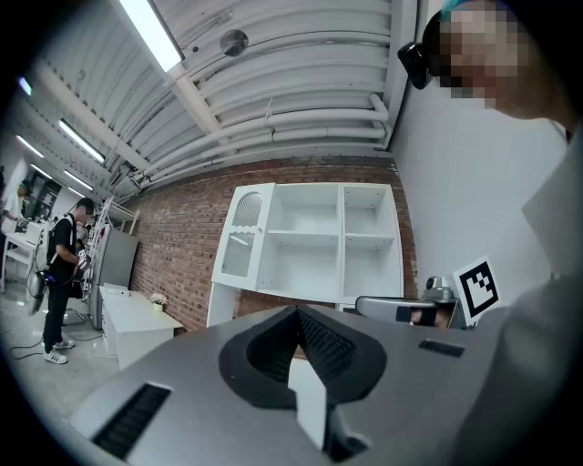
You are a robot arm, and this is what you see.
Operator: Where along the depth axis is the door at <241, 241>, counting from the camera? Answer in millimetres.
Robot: roughly 765 millimetres
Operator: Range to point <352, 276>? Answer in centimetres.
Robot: roughly 80.1 centimetres
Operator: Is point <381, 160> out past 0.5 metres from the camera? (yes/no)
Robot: yes
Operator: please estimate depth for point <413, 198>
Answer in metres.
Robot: roughly 0.866 metres
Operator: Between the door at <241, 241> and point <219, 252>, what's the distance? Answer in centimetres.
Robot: roughly 16.3 centimetres
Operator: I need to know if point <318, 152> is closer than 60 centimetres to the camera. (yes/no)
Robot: no
